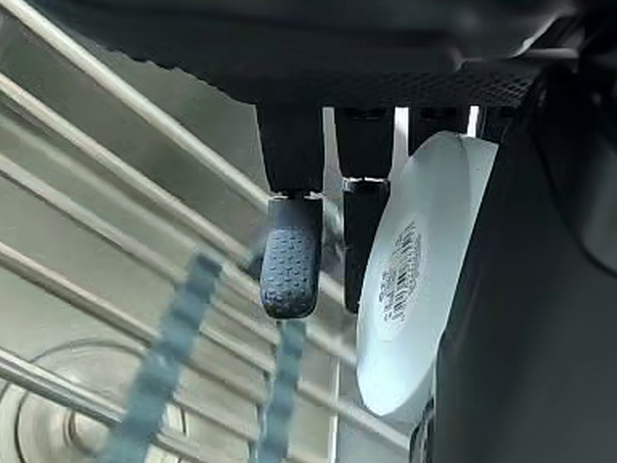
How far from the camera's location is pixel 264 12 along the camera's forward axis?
0.057m

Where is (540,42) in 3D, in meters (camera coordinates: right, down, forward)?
(0.029, -0.024, 0.056)

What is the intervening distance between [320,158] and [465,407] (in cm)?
8.4

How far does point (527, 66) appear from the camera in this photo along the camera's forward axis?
69 mm

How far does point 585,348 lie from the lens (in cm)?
5.6

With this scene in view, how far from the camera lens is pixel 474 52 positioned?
57mm

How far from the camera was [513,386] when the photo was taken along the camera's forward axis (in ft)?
0.207

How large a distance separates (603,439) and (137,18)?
0.080 meters

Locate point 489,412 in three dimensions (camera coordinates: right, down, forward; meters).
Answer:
(0.026, 0.026, 0.068)

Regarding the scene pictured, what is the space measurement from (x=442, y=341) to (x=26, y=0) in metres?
0.231

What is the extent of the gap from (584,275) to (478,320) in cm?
1.8

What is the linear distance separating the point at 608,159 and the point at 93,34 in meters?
0.065

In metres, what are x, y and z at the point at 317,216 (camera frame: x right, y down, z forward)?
(0.003, -0.005, 0.148)

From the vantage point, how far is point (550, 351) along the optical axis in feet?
0.191

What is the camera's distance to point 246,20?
58 mm

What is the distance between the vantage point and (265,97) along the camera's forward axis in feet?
0.315

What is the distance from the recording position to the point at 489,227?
6.4 cm
